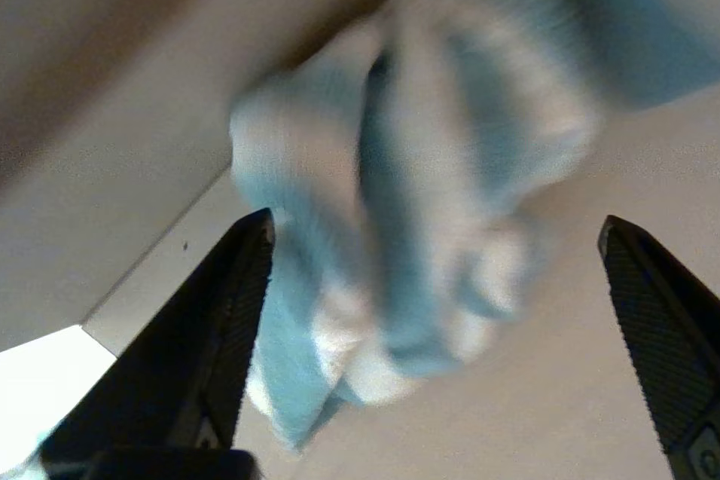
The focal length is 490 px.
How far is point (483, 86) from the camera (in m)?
0.200
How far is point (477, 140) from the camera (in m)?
0.199
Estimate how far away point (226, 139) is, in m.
0.239
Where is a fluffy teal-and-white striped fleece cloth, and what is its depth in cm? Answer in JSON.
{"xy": [401, 139], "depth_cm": 19.6}
